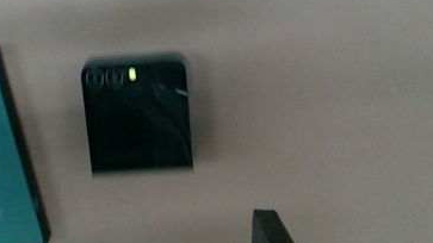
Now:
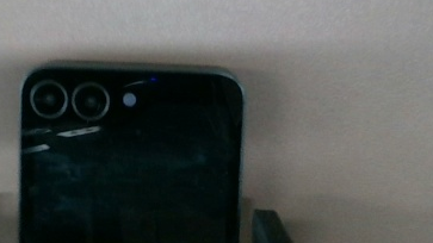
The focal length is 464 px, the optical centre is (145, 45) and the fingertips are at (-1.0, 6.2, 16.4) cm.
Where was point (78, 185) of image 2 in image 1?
[113, 116]
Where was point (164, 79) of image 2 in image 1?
[146, 65]
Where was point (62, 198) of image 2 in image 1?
[106, 122]
